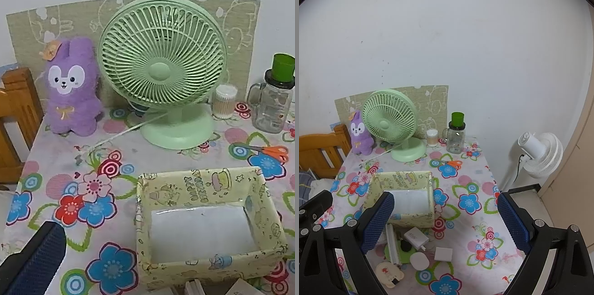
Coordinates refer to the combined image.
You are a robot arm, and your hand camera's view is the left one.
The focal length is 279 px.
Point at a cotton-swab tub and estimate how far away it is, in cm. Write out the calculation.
Position in the image: (224, 102)
Edges: (222, 119), (225, 84)
Size in pixels = √((225 - 222)² + (119 - 84)²) = 35 px
Real size ≈ 8.8 cm
Distance from the camera = focal length × real size / size in pixels = 279 × 8.8 / 35 = 70.1 cm
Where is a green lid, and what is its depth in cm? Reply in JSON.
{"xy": [284, 68], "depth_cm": 54.3}
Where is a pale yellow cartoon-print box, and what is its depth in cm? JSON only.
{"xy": [203, 186], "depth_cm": 44.5}
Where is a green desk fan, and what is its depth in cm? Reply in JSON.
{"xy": [165, 72], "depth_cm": 43.2}
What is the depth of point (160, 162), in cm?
57.6
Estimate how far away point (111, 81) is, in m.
0.486
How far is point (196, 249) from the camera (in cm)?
42.5
